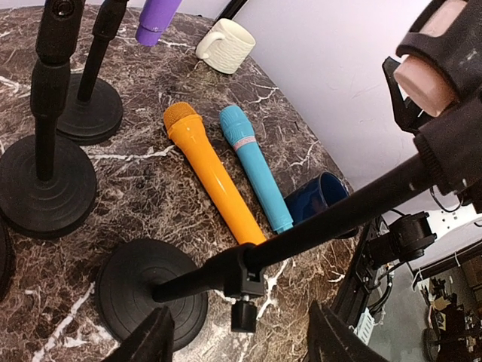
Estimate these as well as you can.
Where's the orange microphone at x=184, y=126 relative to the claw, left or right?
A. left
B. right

A

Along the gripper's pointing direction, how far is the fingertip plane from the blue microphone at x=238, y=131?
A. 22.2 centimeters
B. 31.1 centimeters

B

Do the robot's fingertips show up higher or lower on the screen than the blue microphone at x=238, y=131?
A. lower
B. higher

A

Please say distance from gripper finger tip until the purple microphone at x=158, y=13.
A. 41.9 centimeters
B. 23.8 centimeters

B

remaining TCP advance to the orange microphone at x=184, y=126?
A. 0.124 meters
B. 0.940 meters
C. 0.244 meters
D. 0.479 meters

C

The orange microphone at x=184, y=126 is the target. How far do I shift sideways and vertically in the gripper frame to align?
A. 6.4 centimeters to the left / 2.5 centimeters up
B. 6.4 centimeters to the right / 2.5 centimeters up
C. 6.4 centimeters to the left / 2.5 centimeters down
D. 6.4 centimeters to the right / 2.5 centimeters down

A

